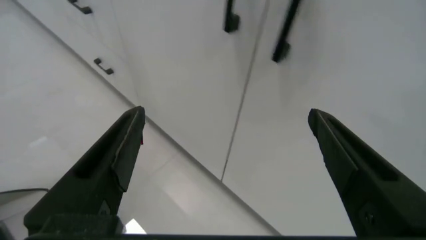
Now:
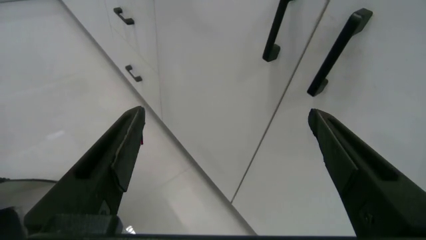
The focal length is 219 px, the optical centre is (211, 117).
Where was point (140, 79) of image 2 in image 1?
[112, 72]
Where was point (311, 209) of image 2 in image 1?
[294, 175]
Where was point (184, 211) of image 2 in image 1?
[177, 196]
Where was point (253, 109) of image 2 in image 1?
[225, 84]
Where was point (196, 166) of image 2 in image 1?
[183, 151]
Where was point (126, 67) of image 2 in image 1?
[95, 61]
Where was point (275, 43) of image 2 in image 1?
[233, 12]
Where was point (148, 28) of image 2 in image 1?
[107, 15]
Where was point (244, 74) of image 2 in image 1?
[210, 50]
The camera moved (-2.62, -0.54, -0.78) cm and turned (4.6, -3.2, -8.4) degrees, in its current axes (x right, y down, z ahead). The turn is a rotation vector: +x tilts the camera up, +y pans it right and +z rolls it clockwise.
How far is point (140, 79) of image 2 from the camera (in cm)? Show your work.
In image 1: (112, 72)
Lens distortion: small
With the camera's turn undone = (112, 72) rotated by (-4.6, 3.2, 8.4) degrees = (134, 78)
Parallax in x = 134 − 140 = -6 px, too small to triangulate
Estimated depth ≈ 85.1 cm
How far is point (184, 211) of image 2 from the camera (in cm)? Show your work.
In image 1: (177, 196)
Lens distortion: small
With the camera's turn undone = (177, 196) rotated by (-4.6, 3.2, 8.4) degrees = (176, 211)
Parallax in x = 176 − 184 = -8 px, too small to triangulate
Estimated depth ≈ 75.3 cm
